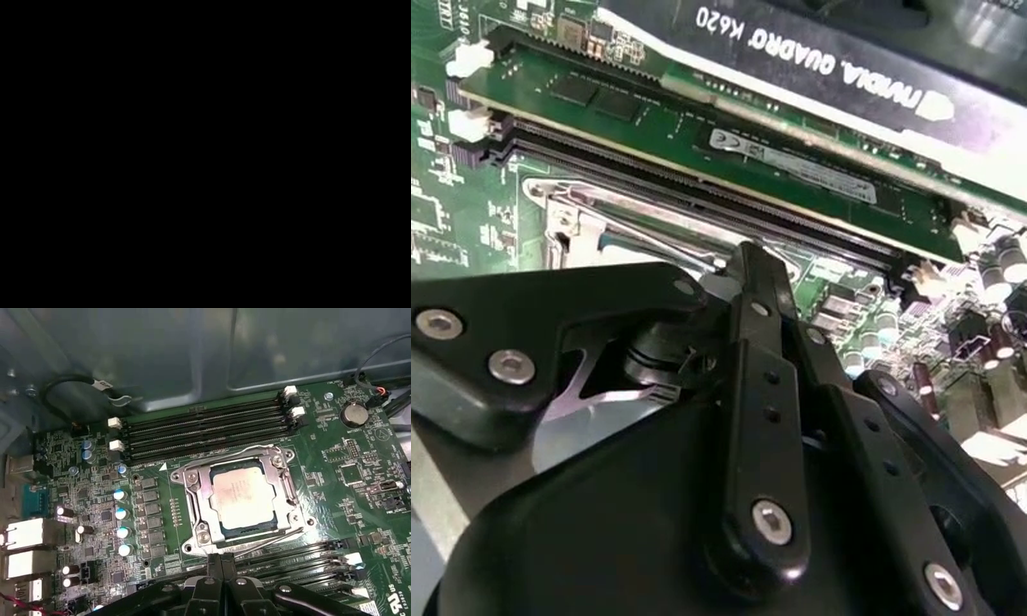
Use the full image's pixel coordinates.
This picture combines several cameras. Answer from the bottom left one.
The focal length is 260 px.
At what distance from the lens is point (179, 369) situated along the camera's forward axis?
0.618 feet

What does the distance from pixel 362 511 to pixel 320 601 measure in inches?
5.12

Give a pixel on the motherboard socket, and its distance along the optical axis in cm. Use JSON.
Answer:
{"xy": [192, 512], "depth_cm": 19.6}

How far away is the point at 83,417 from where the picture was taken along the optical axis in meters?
0.21

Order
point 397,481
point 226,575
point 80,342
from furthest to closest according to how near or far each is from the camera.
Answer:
point 397,481 > point 80,342 > point 226,575

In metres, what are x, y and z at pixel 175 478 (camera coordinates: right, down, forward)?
(-0.024, 0.010, 0.207)

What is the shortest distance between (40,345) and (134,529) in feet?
0.44

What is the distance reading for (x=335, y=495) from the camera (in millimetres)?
201

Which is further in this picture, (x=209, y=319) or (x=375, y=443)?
(x=375, y=443)

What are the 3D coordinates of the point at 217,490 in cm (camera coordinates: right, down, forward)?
(1.0, 1.9, 19.6)

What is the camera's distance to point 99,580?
0.600 feet

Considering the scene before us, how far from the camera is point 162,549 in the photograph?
182mm

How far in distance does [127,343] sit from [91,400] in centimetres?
6.2

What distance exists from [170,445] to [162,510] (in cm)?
5.4

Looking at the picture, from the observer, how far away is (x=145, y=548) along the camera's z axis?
0.19 meters

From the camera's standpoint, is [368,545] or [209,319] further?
[368,545]

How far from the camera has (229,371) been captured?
0.20m

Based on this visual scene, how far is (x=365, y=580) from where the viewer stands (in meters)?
0.18
